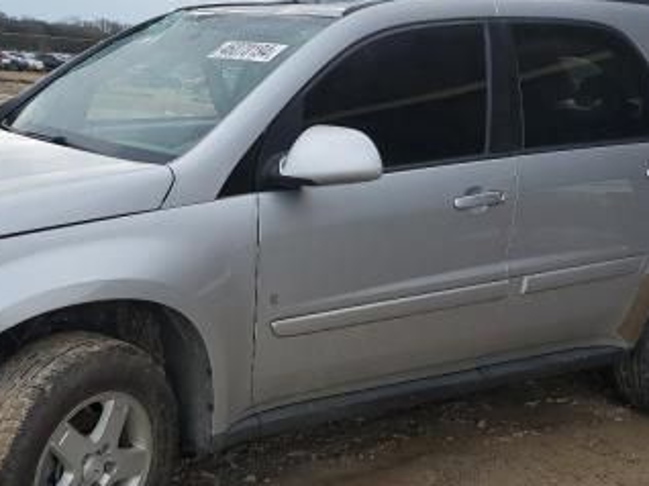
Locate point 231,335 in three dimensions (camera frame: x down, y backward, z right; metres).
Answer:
(0.29, -3.41, -0.29)

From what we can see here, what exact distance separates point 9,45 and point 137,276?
32.4 meters

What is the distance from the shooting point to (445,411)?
4.95 m

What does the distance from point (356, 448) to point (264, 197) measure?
140cm

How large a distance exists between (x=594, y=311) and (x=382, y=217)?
1289 mm

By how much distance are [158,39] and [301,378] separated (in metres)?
1.56

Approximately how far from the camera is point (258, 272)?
3.43 m

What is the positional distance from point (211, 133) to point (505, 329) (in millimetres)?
1456

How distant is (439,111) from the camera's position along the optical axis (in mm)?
4008

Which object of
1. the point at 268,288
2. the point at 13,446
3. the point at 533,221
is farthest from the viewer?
the point at 533,221

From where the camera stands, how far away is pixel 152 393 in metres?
3.22

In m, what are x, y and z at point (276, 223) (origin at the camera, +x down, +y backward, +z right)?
(-0.06, -3.47, -0.15)

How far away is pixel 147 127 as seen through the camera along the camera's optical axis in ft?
12.3

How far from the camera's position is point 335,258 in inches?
143

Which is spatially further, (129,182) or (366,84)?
(366,84)

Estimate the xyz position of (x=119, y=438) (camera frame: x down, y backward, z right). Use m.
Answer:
(0.57, -3.23, -0.60)

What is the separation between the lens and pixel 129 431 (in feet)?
10.7

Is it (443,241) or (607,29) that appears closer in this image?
(443,241)

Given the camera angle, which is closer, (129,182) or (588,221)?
(129,182)

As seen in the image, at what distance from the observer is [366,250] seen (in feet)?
12.1

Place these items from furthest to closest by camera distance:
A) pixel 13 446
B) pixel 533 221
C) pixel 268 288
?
pixel 533 221
pixel 268 288
pixel 13 446

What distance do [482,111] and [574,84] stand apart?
0.54 meters

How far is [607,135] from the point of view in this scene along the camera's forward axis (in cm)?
454
